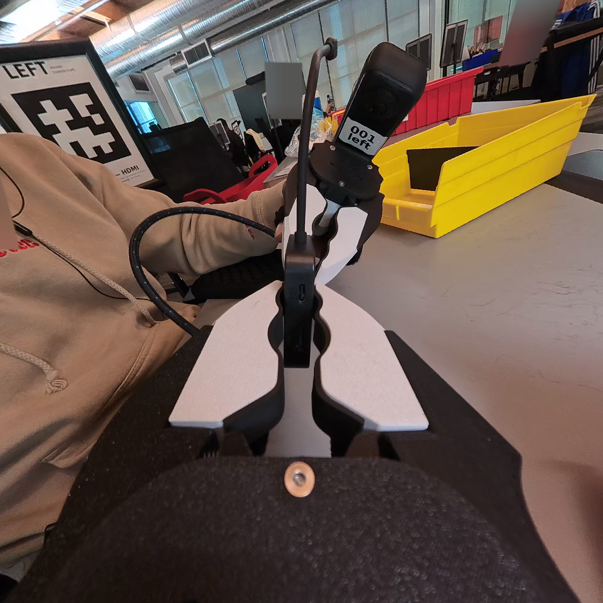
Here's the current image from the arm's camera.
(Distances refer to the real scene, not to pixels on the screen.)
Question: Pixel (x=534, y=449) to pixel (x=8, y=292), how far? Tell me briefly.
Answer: The Euclidean distance from pixel (x=534, y=449) to pixel (x=8, y=292) measures 442 millimetres.

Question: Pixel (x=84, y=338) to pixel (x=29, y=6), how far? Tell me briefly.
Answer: The Euclidean distance from pixel (x=84, y=338) to pixel (x=29, y=6) measures 4645 millimetres.

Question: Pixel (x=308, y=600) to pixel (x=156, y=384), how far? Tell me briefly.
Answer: The Euclidean distance from pixel (x=308, y=600) to pixel (x=156, y=384) measures 58 millimetres.

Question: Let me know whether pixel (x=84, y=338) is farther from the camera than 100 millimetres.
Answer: yes

